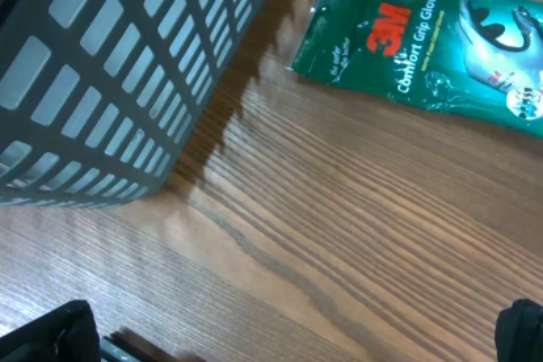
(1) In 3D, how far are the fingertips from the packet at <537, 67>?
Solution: 0.366 m.
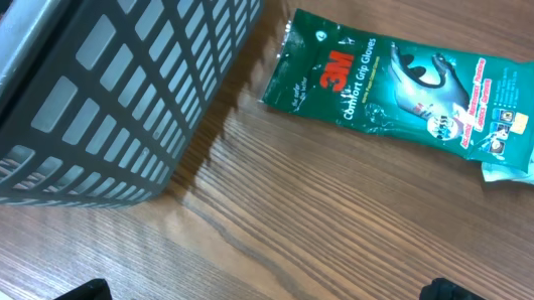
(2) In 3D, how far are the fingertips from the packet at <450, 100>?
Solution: 0.366 m.
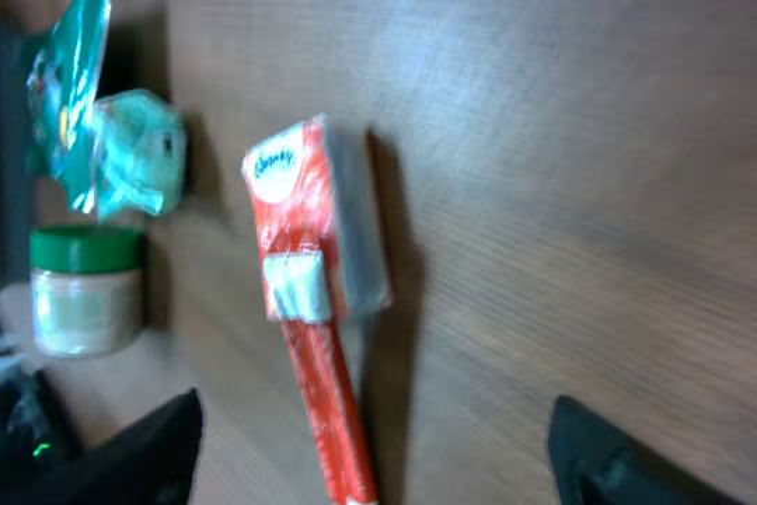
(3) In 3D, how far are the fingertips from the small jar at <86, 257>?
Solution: 0.272 m.
